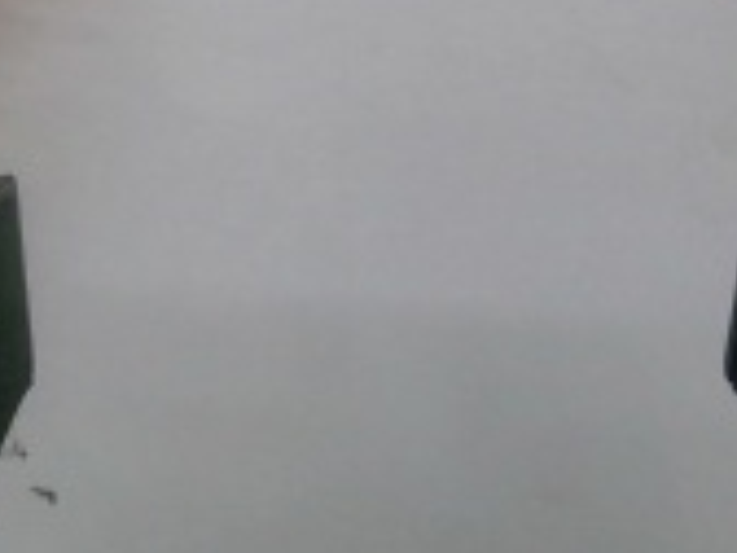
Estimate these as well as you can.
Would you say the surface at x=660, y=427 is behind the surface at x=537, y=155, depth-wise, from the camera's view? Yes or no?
no
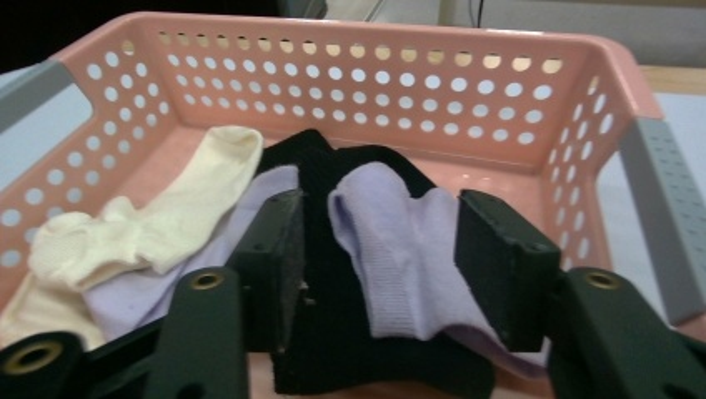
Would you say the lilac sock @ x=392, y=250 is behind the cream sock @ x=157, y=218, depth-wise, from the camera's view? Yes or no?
no
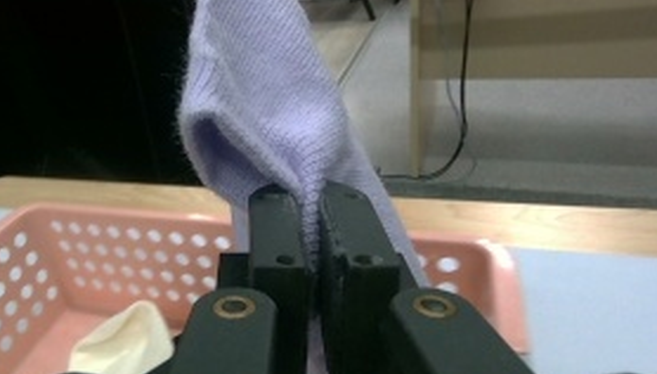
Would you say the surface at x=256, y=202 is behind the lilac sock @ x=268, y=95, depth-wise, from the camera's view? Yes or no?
no
